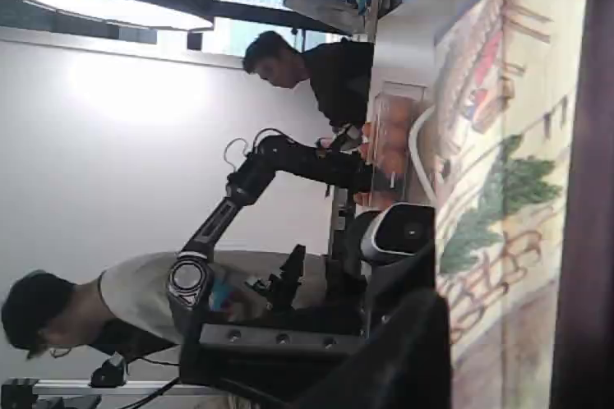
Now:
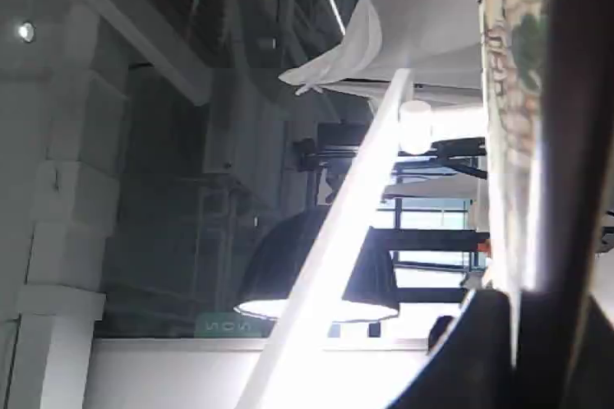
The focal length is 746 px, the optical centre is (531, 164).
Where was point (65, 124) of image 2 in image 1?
out of view
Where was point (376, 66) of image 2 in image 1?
out of view
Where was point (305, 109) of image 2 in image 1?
out of view
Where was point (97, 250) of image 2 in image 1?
out of view
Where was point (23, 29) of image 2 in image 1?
out of view
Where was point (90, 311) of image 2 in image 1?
out of view
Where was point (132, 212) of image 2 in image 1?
out of view
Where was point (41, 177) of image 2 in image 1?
out of view
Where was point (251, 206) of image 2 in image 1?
out of view
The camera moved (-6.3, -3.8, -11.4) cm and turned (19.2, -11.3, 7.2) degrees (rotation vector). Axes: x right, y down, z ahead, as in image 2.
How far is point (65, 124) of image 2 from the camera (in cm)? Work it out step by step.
Match in image 1: out of view, so can't triangulate
Estimated depth: about 377.2 cm
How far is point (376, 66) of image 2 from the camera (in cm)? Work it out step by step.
Match in image 1: out of view, so can't triangulate
Estimated depth: about 249.3 cm
